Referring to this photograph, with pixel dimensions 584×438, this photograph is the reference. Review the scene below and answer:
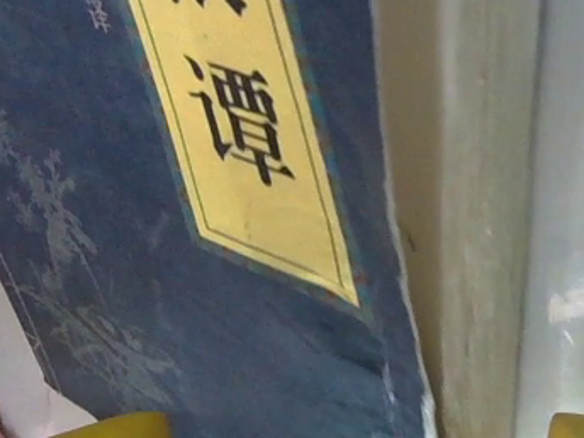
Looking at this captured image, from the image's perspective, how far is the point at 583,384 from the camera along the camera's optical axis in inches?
3.66

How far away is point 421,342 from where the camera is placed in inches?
3.27

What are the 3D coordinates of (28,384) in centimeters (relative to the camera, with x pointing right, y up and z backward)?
(-8.7, -5.5, -22.9)

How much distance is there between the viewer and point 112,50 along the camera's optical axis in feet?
0.31

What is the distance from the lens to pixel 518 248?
0.09 metres

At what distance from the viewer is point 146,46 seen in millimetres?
90

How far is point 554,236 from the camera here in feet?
0.27

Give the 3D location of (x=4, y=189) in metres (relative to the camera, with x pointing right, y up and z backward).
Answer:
(-0.062, 0.006, -0.149)

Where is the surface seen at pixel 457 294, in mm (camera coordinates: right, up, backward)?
(20, -9, -78)

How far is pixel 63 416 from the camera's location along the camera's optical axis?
0.23 meters

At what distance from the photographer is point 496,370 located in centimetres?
9.3

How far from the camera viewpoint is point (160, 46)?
0.09m
